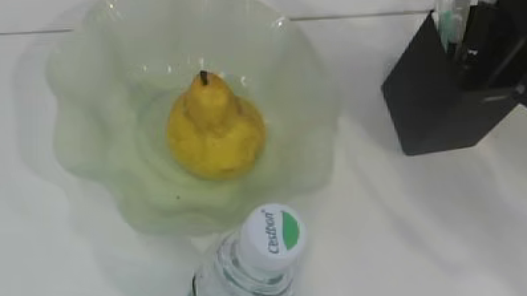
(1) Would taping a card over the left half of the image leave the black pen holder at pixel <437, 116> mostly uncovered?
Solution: yes
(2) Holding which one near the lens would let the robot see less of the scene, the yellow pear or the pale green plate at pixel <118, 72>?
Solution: the pale green plate
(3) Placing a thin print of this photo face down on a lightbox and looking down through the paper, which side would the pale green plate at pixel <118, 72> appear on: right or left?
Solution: right
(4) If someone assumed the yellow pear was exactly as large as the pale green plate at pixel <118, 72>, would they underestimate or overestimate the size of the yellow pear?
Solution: overestimate
